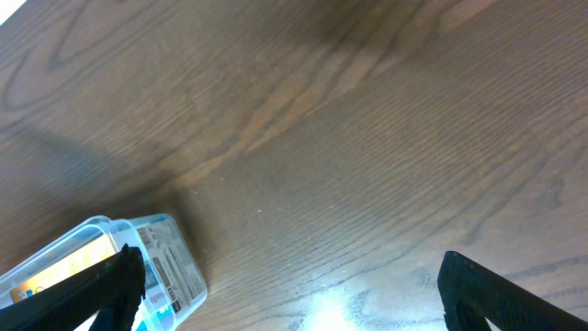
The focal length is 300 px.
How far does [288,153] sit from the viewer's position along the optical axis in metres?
0.312

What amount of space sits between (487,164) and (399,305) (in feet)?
0.509

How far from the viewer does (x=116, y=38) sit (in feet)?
1.198

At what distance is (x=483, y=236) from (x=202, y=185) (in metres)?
0.286

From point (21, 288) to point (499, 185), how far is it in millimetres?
466

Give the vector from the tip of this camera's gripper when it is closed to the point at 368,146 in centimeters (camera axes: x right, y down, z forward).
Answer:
(7.6, -5.2, 19.5)

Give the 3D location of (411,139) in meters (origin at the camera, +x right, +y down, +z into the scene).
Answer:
(0.113, -0.023, 0.280)

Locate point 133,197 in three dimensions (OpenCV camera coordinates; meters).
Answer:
(-0.193, 0.040, 0.363)

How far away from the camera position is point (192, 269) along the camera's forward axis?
0.330 metres

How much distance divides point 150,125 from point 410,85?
11.49 inches

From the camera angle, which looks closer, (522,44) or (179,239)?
(522,44)

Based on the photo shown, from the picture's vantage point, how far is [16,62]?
0.409 m

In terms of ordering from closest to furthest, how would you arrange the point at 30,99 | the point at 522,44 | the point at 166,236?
the point at 522,44
the point at 166,236
the point at 30,99

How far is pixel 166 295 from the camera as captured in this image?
0.921ft

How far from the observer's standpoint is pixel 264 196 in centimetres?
31.9

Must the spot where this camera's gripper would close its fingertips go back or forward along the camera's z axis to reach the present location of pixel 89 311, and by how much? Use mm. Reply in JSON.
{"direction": "back", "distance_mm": 24}

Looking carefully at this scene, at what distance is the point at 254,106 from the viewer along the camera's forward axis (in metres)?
0.320

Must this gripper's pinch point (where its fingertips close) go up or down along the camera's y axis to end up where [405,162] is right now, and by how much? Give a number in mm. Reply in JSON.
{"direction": "up", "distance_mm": 37}

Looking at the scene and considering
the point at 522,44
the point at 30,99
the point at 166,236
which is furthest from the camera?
the point at 30,99

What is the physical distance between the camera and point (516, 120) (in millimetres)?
257

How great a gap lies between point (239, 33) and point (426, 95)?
0.669ft

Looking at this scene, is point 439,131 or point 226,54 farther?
point 226,54

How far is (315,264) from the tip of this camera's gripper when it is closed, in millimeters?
223

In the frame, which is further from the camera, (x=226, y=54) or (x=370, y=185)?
(x=226, y=54)

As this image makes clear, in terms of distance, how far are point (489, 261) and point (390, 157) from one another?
0.126m

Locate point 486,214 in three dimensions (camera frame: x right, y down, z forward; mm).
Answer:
(174, 45, 264)

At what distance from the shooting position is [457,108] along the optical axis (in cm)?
26.9
